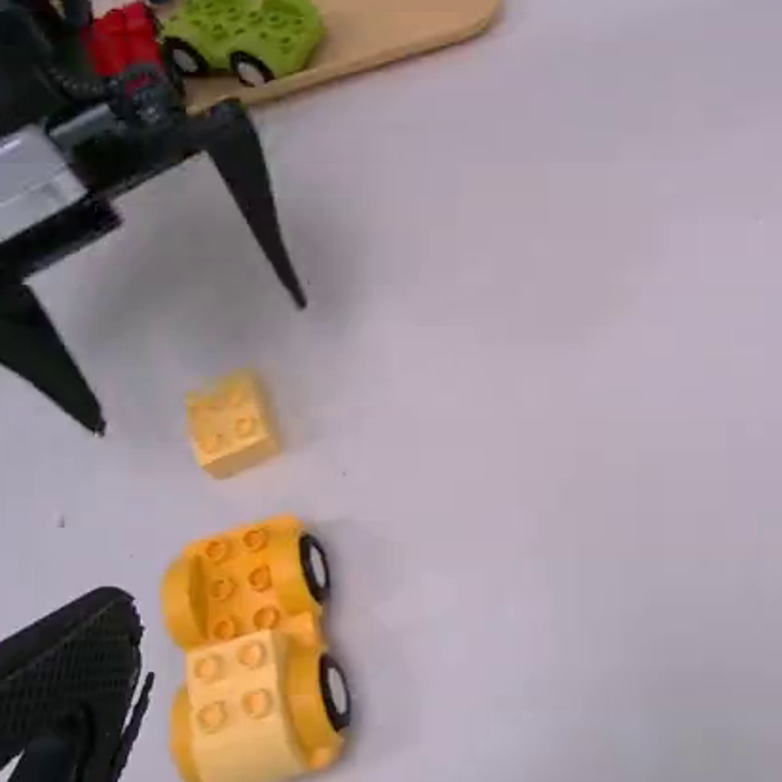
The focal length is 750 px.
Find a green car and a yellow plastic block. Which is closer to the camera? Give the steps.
Green car: pixel (226, 27), depth ≈ 44.5 cm
Yellow plastic block: pixel (234, 435), depth ≈ 32.8 cm
Compare the depths: 32.8 < 44.5
Closer to the camera: yellow plastic block
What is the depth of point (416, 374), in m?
0.353
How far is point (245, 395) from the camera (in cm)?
33.5
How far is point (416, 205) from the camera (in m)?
0.400
